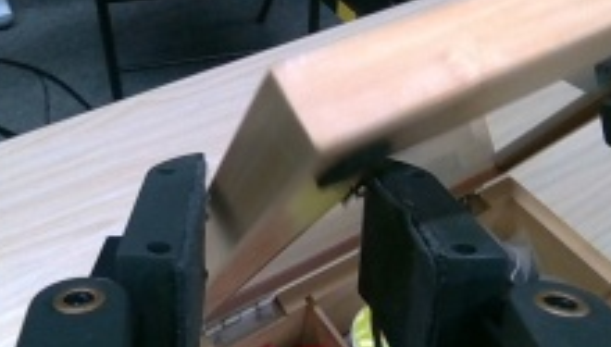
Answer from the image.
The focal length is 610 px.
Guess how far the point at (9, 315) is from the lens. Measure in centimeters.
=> It's roughly 34.7 centimeters from the lens.
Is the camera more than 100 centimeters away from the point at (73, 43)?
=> yes
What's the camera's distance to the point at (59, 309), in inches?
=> That's 2.6 inches.
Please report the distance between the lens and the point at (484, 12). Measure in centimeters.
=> 9.1 centimeters from the camera.
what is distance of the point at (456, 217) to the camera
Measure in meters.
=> I'd say 0.086 meters.
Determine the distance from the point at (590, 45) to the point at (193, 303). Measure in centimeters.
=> Roughly 7.0 centimeters in a straight line.
